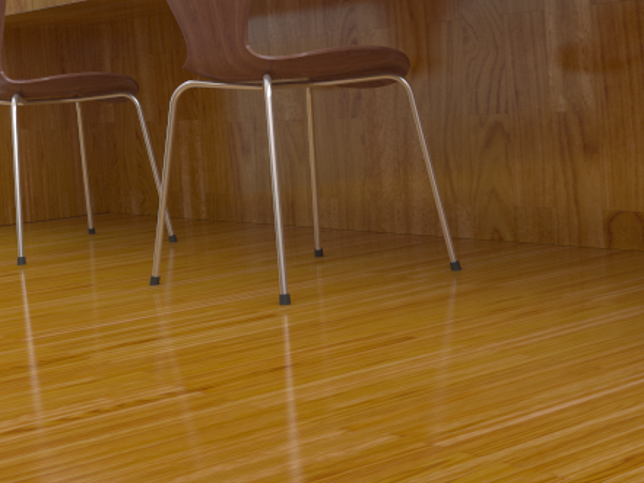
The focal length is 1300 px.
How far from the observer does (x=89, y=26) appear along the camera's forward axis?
388cm

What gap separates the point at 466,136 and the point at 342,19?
478mm

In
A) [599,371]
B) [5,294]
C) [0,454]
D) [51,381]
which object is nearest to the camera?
[0,454]

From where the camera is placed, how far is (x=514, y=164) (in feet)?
8.32

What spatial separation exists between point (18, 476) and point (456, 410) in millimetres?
416

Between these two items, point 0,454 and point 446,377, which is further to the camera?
point 446,377

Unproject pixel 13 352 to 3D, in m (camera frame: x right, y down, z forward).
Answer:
(-0.41, 0.15, 1.84)

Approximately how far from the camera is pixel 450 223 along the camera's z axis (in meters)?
2.72

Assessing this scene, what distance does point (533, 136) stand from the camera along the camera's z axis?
8.15 ft

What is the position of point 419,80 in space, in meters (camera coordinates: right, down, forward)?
(0.21, -0.34, 2.74)

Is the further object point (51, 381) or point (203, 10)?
point (203, 10)

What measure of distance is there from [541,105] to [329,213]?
752 mm

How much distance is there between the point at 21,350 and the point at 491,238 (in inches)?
42.8

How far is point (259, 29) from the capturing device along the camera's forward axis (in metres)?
3.20

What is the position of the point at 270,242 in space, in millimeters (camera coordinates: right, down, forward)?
(-109, 2, 2875)

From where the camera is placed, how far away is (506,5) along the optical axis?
2496 mm

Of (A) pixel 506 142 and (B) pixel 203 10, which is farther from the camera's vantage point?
(A) pixel 506 142

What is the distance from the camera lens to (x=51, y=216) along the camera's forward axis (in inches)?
152

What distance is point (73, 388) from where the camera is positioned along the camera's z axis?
158cm

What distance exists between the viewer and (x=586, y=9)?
233 centimetres

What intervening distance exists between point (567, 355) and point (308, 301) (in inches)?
24.5

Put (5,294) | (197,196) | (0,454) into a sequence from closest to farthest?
(0,454), (5,294), (197,196)

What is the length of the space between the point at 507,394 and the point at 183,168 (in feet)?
7.60
